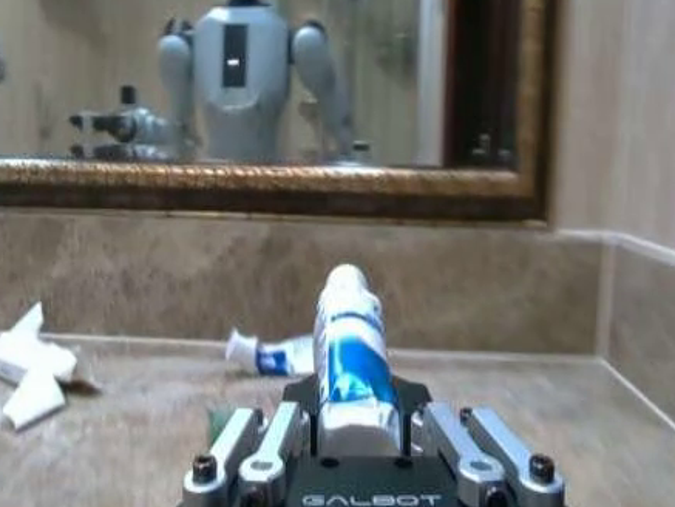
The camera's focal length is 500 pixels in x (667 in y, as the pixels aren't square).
[request] Work out how far the spot at <169, 198> is from the camera's viewpoint. [centimeters] A rough figure will do. Say it as you would aloud.
[reply] Sixty-four centimetres
[request] Which is at less depth: the spot at <671, 263> or the spot at <289, 323>?
[reply] The spot at <671, 263>
[request] Going by depth from the camera, is the spot at <634, 382> the nearer one relative to the spot at <405, 331>? Write 1 for yes and 0 for no.
[reply] 1
[request] How far back from the lens is the spot at <584, 347> (centimeters)? A rough figure will do. Say it as you would aloud.
[reply] Sixty-two centimetres
[request] Length of the straight line joining the spot at <584, 347> and the spot at <169, 198> (centimeters)? A rough figure will do. Say it as you would aloud.
[reply] Fifty-four centimetres
[request] Along the viewing direction, how far away is the spot at <518, 10> (centimeters)? A rough figure will do. Say it as you would aloud.
[reply] Sixty centimetres
[request] How much is the distance from the spot at <289, 323> to the spot at <634, 382> (centimeters)? A rough figure will do. Say it as you would aloud.
[reply] Forty centimetres
[request] What's the 3D distance the spot at <671, 263> to the spot at <405, 331> (centimeters)? A rough figure will do. Say it as you would aloud.
[reply] Twenty-nine centimetres
